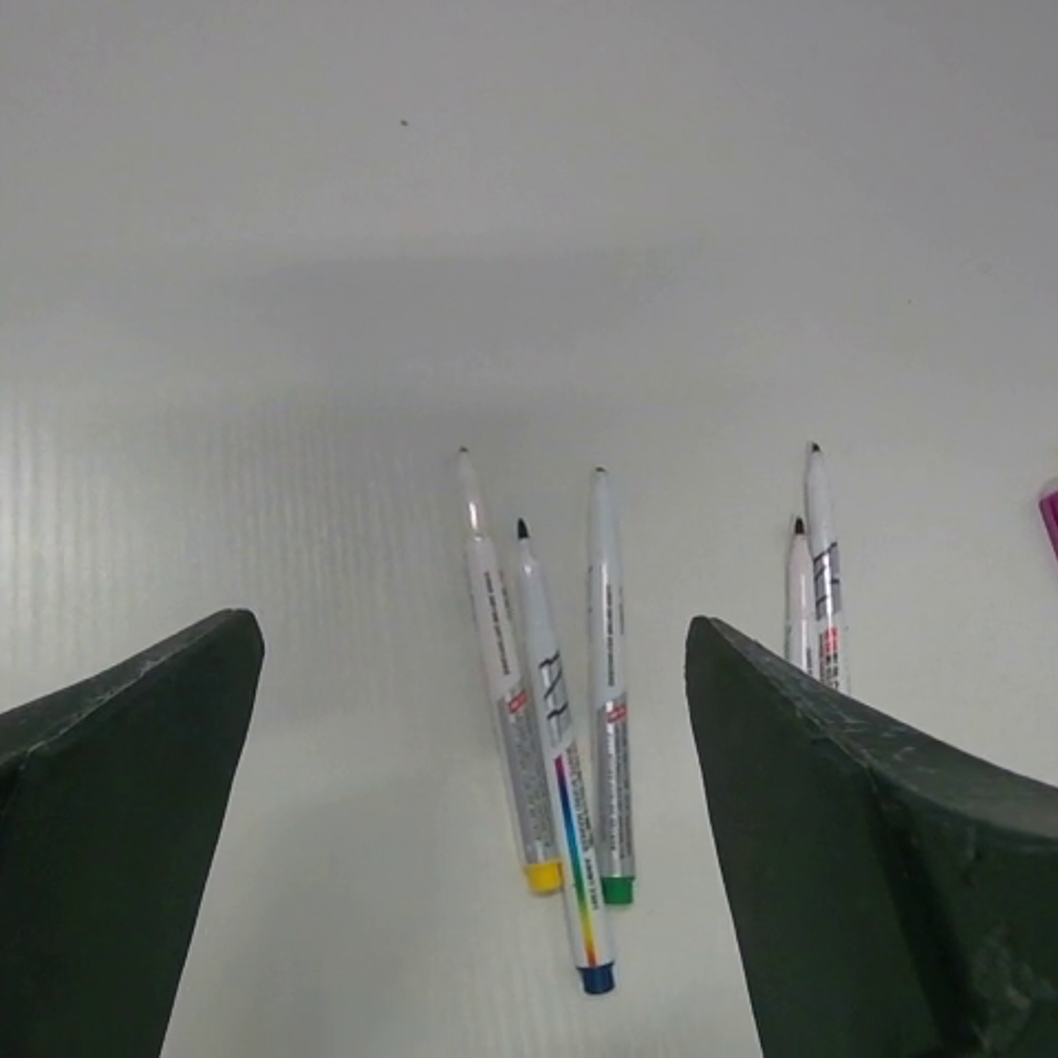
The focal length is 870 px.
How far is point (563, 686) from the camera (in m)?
0.256
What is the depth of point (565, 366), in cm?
28.7
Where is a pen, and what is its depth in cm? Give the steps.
Position in the image: (589, 942)
Opposite edges: (522, 521), (598, 993)
Apparent size = sqrt((598 - 522)**2 + (993 - 521)**2) = 478 px
Actual size ~ 13.5 cm
Depth = focal length * actual size / apparent size = 870 * 13.5 / 478 = 24.6 cm
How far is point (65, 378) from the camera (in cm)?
24.2
